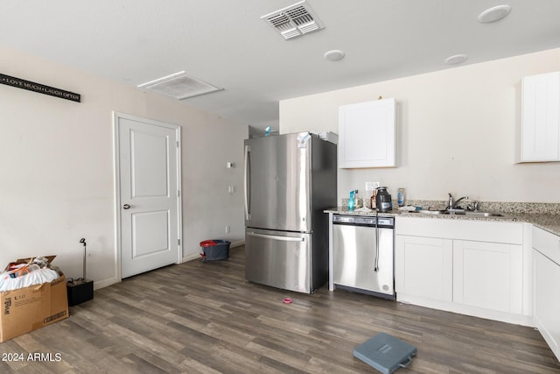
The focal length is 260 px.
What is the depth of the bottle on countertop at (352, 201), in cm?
318.2
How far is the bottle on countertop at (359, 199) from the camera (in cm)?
334.8
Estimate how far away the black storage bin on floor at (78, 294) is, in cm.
270.9
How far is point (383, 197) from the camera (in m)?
2.859
